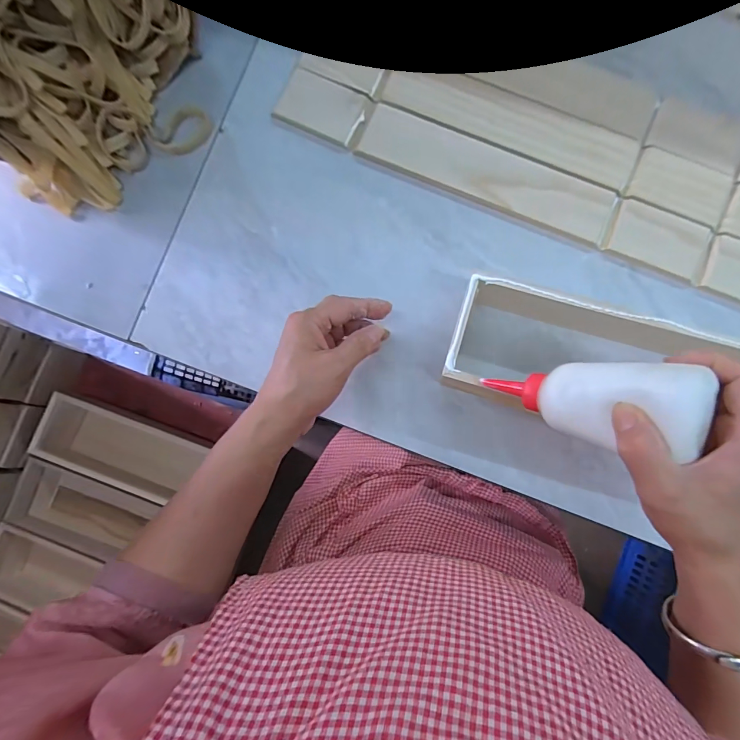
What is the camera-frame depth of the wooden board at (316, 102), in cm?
40.9
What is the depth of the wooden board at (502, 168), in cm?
39.7
